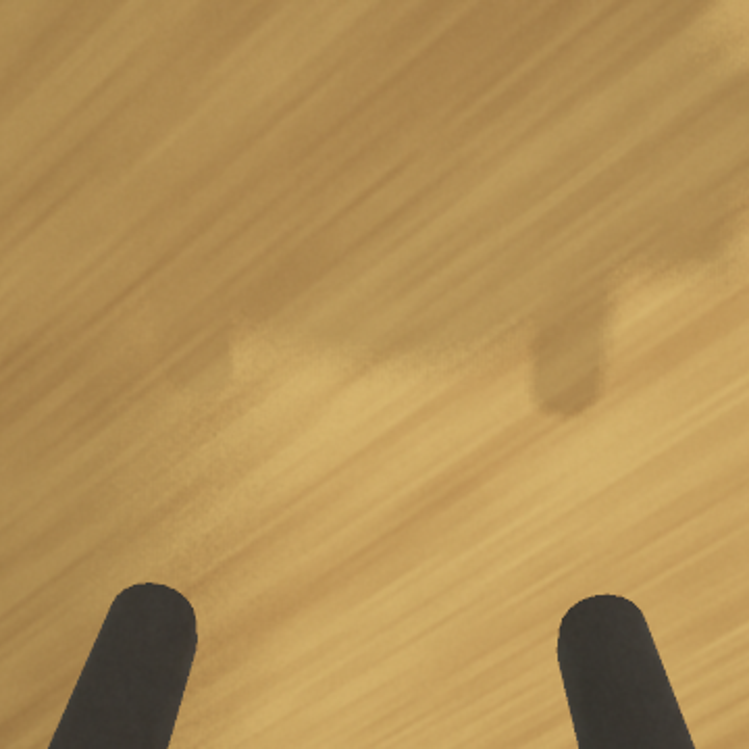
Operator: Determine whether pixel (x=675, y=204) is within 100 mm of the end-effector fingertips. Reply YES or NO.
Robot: YES
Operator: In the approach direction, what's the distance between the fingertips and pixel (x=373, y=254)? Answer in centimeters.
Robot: 2.7 cm
